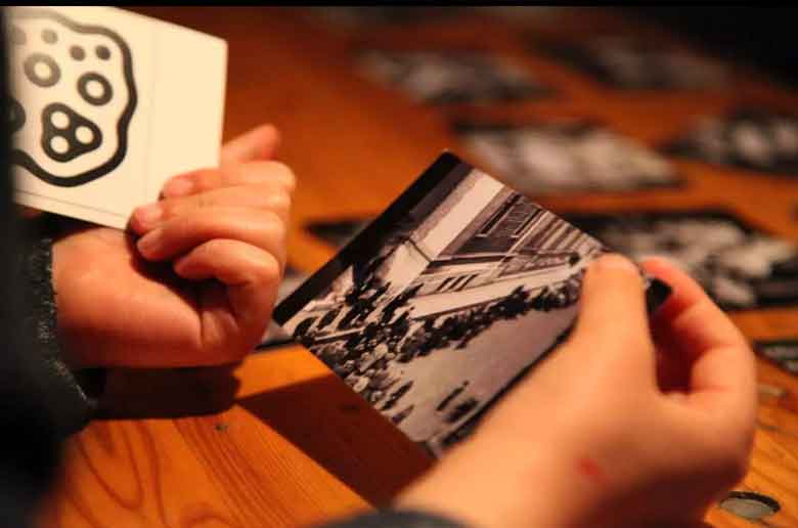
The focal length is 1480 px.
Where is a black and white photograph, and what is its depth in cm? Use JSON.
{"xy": [444, 301], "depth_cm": 41.6}
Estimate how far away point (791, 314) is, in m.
0.548
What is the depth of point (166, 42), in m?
0.480
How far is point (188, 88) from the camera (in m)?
0.481
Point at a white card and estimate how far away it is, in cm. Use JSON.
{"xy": [109, 108], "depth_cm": 47.0}
